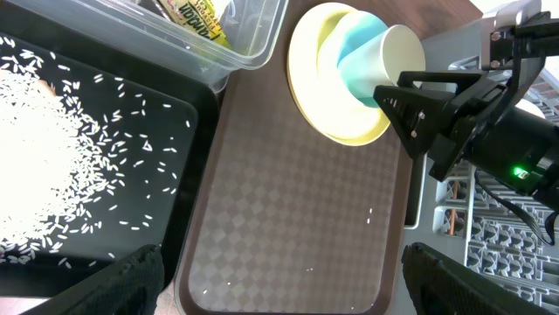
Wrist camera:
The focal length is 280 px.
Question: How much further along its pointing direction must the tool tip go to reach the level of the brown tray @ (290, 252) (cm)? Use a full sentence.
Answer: The gripper's remaining advance to be level with the brown tray @ (290, 252) is 17.9 centimeters.

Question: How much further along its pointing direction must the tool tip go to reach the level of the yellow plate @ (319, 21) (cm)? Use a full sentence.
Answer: The gripper's remaining advance to be level with the yellow plate @ (319, 21) is 32.7 centimeters.

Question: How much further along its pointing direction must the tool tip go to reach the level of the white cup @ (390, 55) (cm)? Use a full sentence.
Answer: The gripper's remaining advance to be level with the white cup @ (390, 55) is 24.7 centimeters.

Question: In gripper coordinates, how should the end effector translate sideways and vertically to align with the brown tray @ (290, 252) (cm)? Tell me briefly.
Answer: You'd move 1.0 centimeters right and 17.3 centimeters down.

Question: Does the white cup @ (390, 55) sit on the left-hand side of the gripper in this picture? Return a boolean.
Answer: false

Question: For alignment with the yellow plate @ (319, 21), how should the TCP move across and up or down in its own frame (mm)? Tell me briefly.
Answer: Move 47 millimeters right and 70 millimeters up.

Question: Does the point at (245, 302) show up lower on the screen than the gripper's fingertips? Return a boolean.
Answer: True.

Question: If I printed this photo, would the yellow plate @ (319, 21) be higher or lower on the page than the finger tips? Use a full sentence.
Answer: In the photo, the yellow plate @ (319, 21) appears higher than the finger tips.

